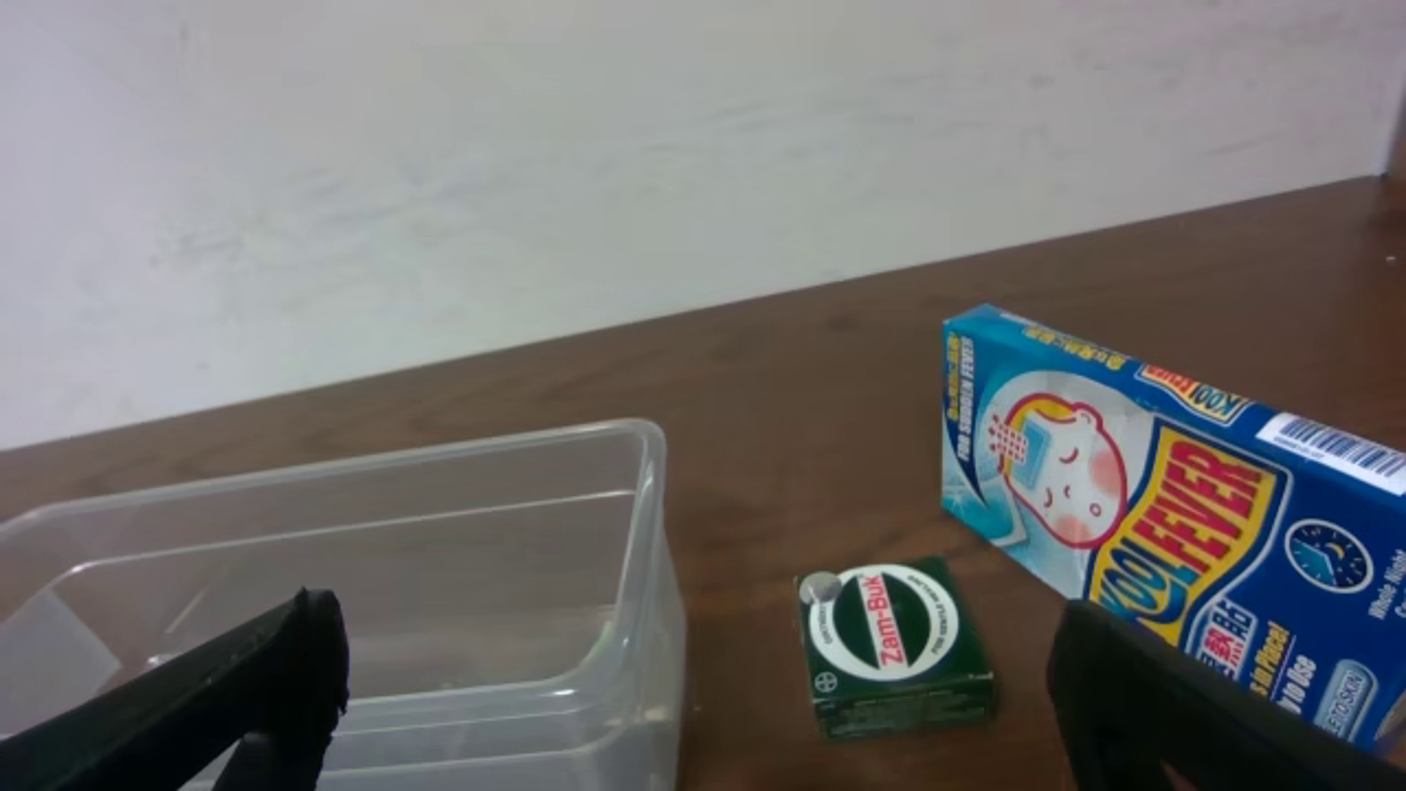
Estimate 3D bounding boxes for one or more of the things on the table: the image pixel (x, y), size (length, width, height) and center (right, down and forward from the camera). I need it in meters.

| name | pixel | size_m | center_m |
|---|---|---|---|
| green box | [890, 649] | [0.061, 0.057, 0.028] | [0.071, 0.099, 0.276] |

